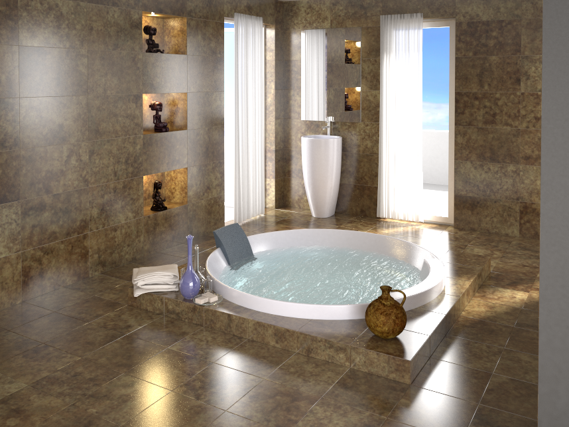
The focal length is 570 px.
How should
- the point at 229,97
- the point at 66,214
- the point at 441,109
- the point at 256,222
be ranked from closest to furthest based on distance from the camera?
the point at 66,214 < the point at 256,222 < the point at 229,97 < the point at 441,109

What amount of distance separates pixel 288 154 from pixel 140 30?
275 cm

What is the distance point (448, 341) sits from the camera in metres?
3.64

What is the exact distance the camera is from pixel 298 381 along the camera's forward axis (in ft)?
10.5

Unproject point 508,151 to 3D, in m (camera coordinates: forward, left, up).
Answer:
(5.69, -2.22, 0.61)

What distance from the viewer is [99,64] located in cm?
441

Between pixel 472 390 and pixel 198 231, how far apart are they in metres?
3.30

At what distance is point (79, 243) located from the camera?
14.9 ft

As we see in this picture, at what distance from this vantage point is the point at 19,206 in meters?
4.04

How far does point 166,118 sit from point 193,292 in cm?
223

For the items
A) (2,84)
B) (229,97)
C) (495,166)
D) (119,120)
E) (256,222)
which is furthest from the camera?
(229,97)

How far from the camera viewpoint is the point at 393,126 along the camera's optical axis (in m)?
6.19

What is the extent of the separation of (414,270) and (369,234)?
0.65 meters

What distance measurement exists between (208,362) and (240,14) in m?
3.80

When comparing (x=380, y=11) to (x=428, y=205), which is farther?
(x=428, y=205)

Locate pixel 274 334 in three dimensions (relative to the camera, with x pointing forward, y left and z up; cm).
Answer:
(355, 6, -68)

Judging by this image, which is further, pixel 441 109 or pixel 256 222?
pixel 441 109

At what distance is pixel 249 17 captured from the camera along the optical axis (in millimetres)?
5986

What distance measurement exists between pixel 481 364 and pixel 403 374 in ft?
1.64

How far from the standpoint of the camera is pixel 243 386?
10.3 ft

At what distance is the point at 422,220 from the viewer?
6293mm

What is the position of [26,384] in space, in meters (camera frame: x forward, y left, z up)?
(3.15, 1.32, -0.85)

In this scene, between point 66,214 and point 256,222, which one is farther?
point 256,222
